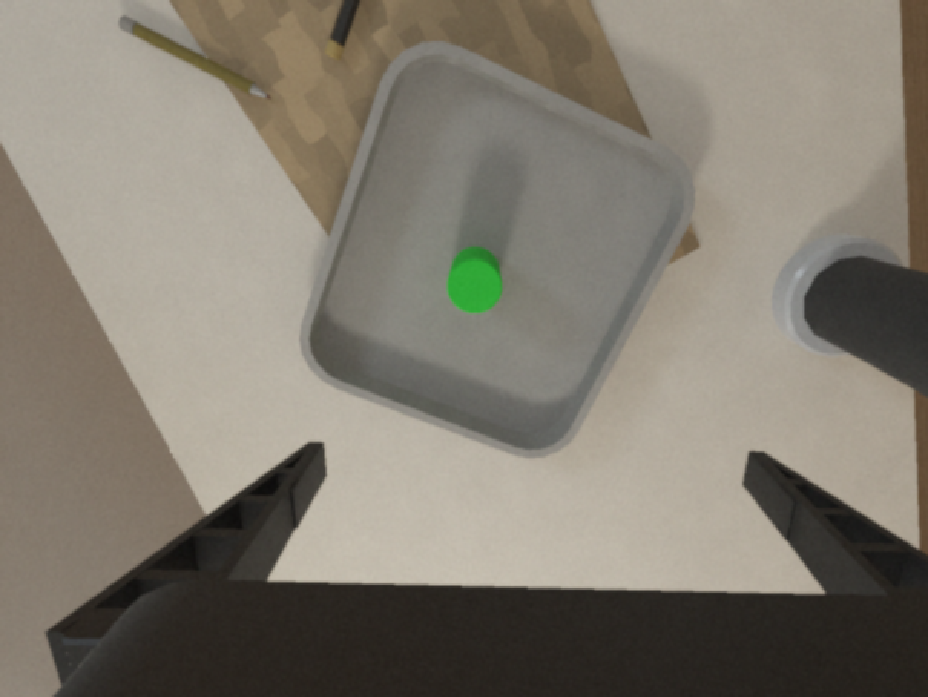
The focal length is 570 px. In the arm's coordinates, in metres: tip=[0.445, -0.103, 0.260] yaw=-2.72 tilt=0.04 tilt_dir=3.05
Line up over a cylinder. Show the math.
Cylinder: at (474, 280)
Where the gripper would land: (497, 256)
Offset right in the image ≈ -0.016 m
Offset up in the image ≈ -0.007 m
Image right, in the arm's axes = (cos(yaw), sin(yaw)) = (cos(-2.72), sin(-2.72)) = (-0.912, -0.409)
Image up, in the arm's axes = (-sin(yaw), cos(yaw)) = (0.409, -0.912)
Move = offset right × image right + offset up × image up = -0.016 × (-0.912, -0.409) + (-0.007) × (0.409, -0.912) = (0.012, 0.013) m
New position = tip + move = (0.445, -0.103) + (0.012, 0.013) = (0.457, -0.090) m
Distance to move = √(0.012² + 0.013²) = 0.018 m
Lined up before the move (within 0.02 m)? 0.018 < 0.02, so yes
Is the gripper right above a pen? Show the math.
Pen: at (190, 57)
Where the gripper would land: (497, 256)
Offset right in the image ≈ -0.200 m
Offset up in the image ≈ 0.125 m
Image right, in the arm's axes = (cos(yaw), sin(yaw)) = (cos(-2.72), sin(-2.72)) = (-0.912, -0.409)
Image up, in the arm's axes = (-sin(yaw), cos(yaw)) = (0.409, -0.912)
Move = offset right × image right + offset up × image up = -0.200 × (-0.912, -0.409) + 0.125 × (0.409, -0.912) = (0.234, -0.032) m
New position = tip + move = (0.445, -0.103) + (0.234, -0.032) = (0.679, -0.135) m
Distance to move = √(0.234² + (-0.032)²) = 0.236 m
Lined up (within 0.02 m)? 0.236 ≥ 0.02, so no
